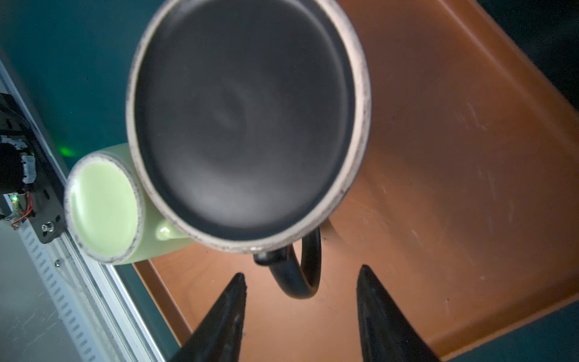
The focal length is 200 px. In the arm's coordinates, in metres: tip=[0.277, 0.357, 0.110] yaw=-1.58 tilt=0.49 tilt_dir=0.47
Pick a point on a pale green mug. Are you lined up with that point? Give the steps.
Pale green mug: at (121, 231)
Where the gripper would land: (291, 284)
Offset right in the picture ≈ -0.093 m
Offset up in the picture ≈ 0.017 m
Picture right, in the arm's axes = (cos(yaw), sin(yaw)) = (cos(-1.58), sin(-1.58)) = (-0.009, -1.000)
Picture up, in the arm's axes = (-sin(yaw), cos(yaw)) = (1.000, -0.009)
Move = offset right × picture right + offset up × picture up = -0.093 × (-0.009, -1.000) + 0.017 × (1.000, -0.009) = (0.018, 0.093) m
New position = tip + move = (0.277, 0.357) + (0.018, 0.093) = (0.295, 0.450) m
Length of the move = √(0.018² + 0.093²) = 0.095 m
Lined up (within 0.02 m)? 0.095 ≥ 0.02, so no
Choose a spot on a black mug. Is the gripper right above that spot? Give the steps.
Black mug: at (248, 89)
Where the gripper would land: (291, 284)
Offset right in the picture ≈ -0.011 m
Offset up in the picture ≈ 0.078 m
Picture right, in the arm's axes = (cos(yaw), sin(yaw)) = (cos(-1.58), sin(-1.58)) = (-0.009, -1.000)
Picture up, in the arm's axes = (-sin(yaw), cos(yaw)) = (1.000, -0.009)
Move = offset right × picture right + offset up × picture up = -0.011 × (-0.009, -1.000) + 0.078 × (1.000, -0.009) = (0.078, 0.010) m
New position = tip + move = (0.277, 0.357) + (0.078, 0.010) = (0.355, 0.367) m
Length of the move = √(0.078² + 0.010²) = 0.079 m
Lined up (within 0.02 m)? 0.079 ≥ 0.02, so no
